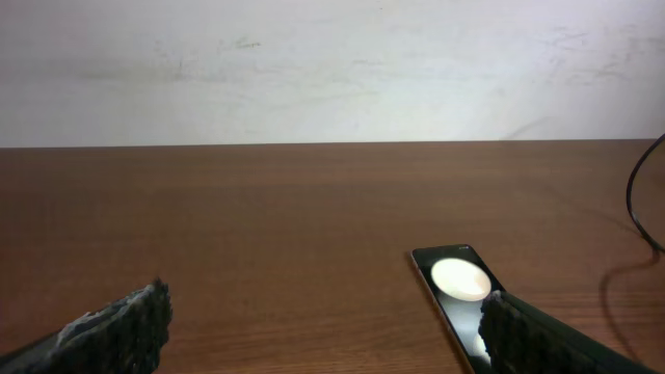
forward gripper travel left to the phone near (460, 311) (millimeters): 149
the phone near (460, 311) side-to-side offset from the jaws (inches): 4.5 to the right
